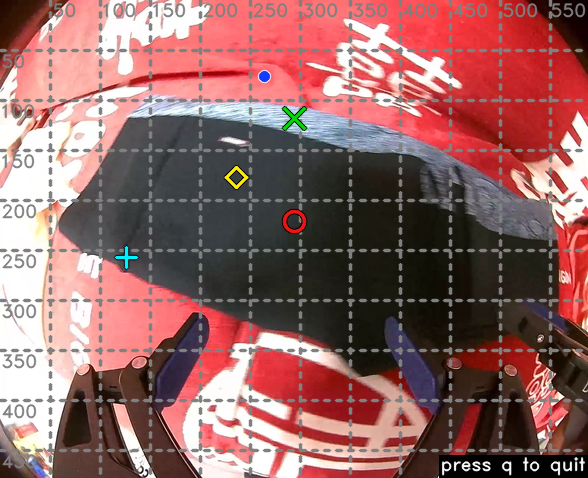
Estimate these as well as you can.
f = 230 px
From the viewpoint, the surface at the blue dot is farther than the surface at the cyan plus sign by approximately 7.9 centimetres.
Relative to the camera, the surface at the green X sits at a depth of 18.0 centimetres.
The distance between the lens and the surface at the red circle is 17.0 centimetres.
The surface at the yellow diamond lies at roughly 16.9 centimetres from the camera.
